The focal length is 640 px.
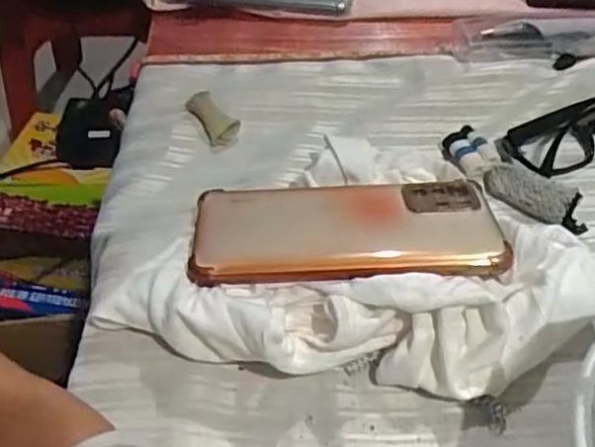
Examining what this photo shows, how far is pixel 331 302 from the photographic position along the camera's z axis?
302 mm

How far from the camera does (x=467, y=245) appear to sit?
1.047 ft

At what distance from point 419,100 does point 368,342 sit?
0.675 ft

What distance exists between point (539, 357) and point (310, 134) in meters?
0.206

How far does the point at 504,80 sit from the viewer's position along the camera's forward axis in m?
0.445

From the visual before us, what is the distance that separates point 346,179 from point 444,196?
0.057 m

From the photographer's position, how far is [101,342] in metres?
0.322

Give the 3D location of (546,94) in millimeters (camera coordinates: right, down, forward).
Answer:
(170, -88, 435)

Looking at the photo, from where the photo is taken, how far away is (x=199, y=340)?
0.991ft

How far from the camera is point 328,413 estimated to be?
30.3cm

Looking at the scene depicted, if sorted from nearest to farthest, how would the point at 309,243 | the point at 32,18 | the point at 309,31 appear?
the point at 309,243 < the point at 309,31 < the point at 32,18

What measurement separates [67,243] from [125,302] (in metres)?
0.467

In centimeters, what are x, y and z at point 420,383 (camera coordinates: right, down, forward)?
(5.8, 7.5, 30.0)

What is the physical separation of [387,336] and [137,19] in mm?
543

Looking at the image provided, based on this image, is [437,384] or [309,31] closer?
[437,384]

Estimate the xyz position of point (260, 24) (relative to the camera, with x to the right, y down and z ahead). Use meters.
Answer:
(-0.032, -0.171, 0.548)

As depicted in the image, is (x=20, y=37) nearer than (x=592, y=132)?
No

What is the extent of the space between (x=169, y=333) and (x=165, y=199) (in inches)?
4.42

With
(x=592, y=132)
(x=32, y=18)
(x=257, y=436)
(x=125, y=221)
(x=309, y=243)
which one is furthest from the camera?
(x=32, y=18)

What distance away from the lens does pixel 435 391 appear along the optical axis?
11.76 inches

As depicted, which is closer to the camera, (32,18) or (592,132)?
(592,132)

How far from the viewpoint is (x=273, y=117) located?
450 millimetres

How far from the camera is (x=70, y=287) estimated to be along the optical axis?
2.556 ft
